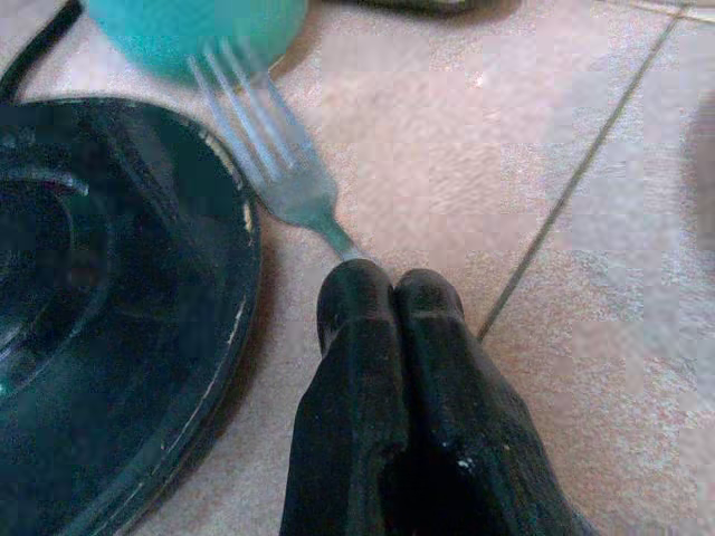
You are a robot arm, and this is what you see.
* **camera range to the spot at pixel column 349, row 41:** 18cm.
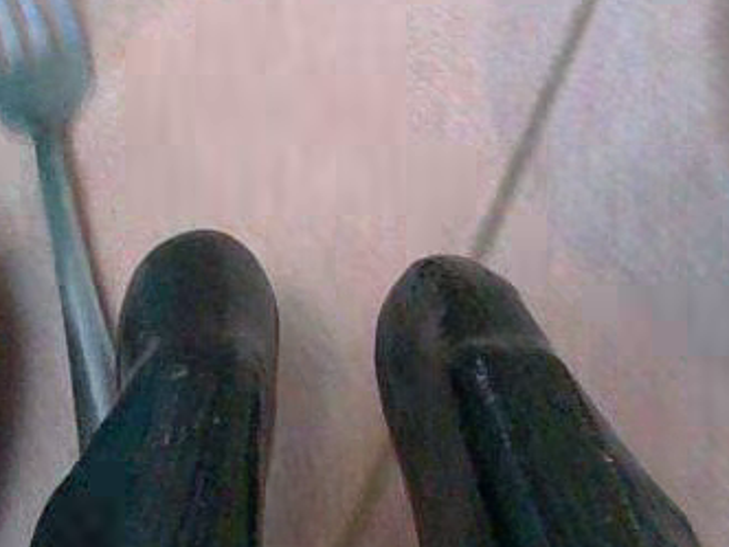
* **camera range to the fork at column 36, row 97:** 17cm.
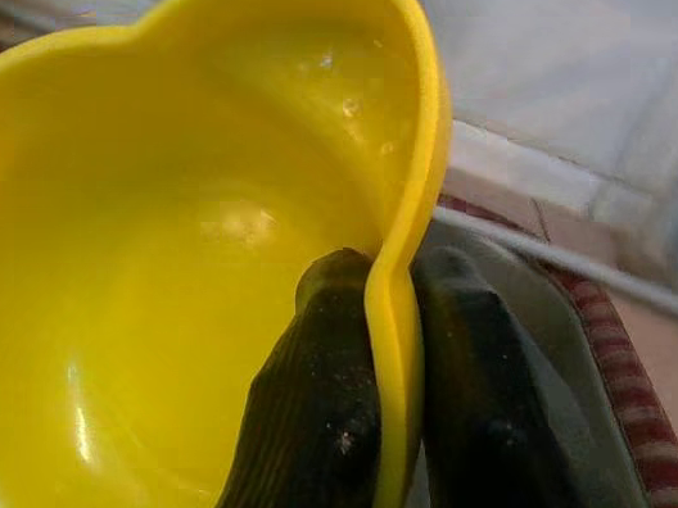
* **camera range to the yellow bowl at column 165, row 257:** 13cm.
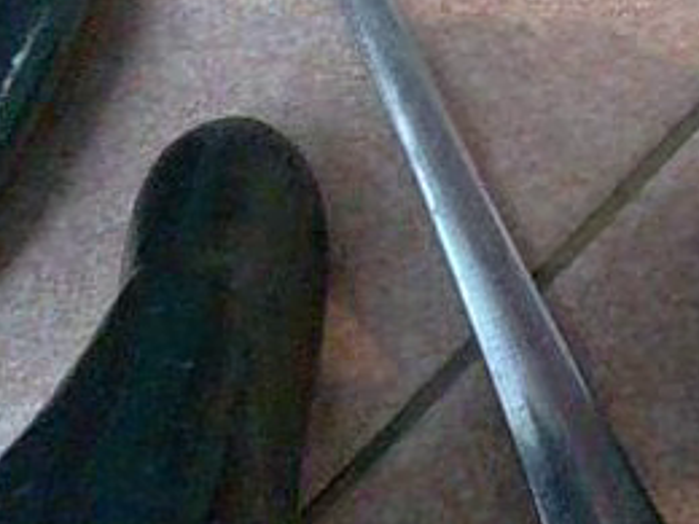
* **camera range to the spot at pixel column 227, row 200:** 10cm.
